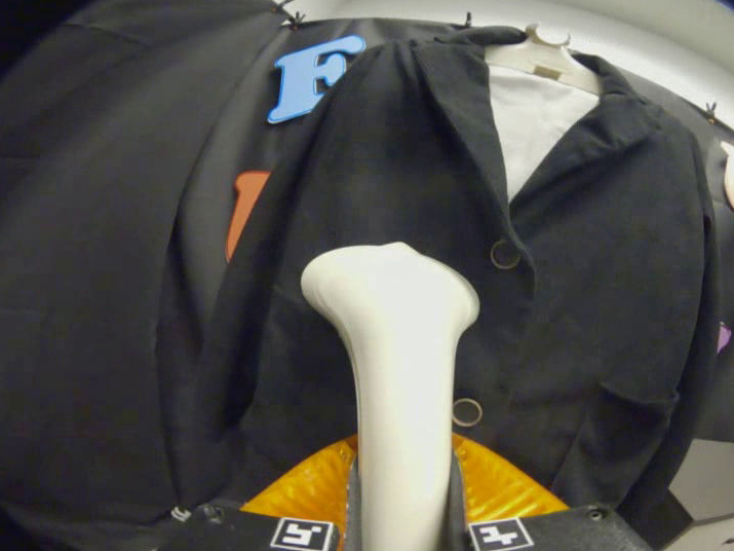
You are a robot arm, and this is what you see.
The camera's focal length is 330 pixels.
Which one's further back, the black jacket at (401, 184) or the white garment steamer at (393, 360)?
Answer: The black jacket.
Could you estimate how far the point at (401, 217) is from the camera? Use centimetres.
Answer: Roughly 23.2 cm.
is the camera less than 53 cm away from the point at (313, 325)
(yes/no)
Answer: Yes.
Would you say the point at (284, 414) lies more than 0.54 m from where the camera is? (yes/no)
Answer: No.
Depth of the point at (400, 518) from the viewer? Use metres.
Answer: Roughly 0.077 m.
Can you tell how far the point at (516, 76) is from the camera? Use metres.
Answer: Roughly 0.242 m.
